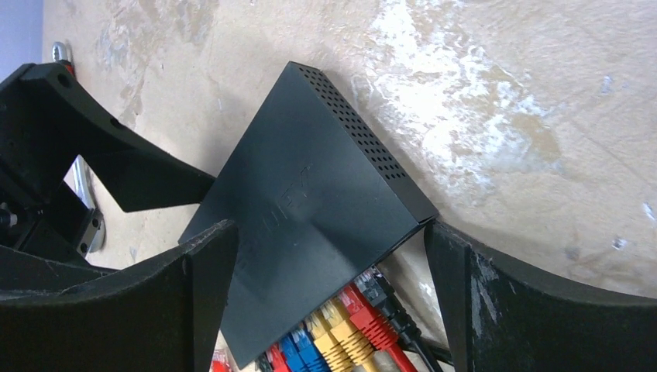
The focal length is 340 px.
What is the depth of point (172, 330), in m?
0.09
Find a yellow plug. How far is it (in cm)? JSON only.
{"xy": [354, 342], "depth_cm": 16.3}
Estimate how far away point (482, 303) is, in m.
0.09
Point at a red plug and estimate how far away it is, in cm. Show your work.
Pixel: (366, 318)
Edge pixels: (369, 339), (388, 323)
Size in the image = sqrt((388 - 369)^2 + (339 - 323)^2) = 25 px
True size ≈ 1.2 cm
Distance from the camera = focal length * true size / size in the image = 340 * 1.2 / 25 = 16.3 cm
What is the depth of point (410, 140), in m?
0.15
